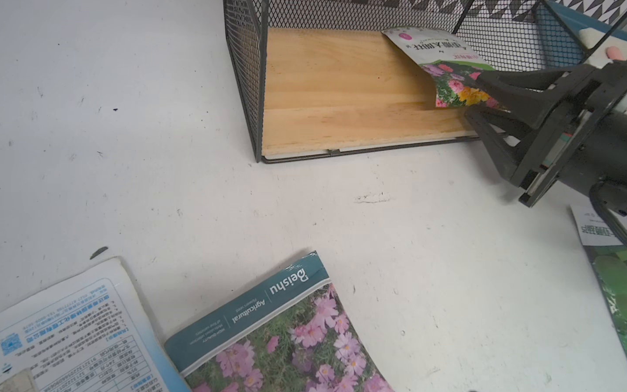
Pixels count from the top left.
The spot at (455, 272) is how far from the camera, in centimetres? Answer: 24.7
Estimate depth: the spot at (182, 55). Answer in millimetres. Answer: 301
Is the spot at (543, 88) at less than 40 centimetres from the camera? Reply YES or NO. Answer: YES
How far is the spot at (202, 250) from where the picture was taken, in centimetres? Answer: 20.5
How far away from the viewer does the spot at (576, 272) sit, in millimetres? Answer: 280
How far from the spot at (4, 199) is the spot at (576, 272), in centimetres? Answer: 46.9
